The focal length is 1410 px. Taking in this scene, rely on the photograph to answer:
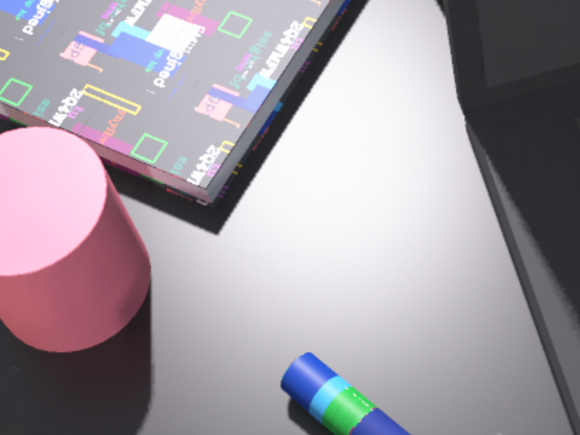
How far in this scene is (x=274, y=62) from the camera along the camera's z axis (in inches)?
19.09

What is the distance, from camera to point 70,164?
0.429 metres

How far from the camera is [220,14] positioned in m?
0.499

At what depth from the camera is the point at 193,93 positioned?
484mm

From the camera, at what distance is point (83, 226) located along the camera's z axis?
1.371 feet

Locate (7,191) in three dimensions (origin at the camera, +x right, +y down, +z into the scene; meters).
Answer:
(-0.083, -0.008, 0.428)

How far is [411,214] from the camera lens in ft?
1.521

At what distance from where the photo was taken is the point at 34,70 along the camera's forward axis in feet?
1.639

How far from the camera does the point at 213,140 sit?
473 mm

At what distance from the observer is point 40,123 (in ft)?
1.631
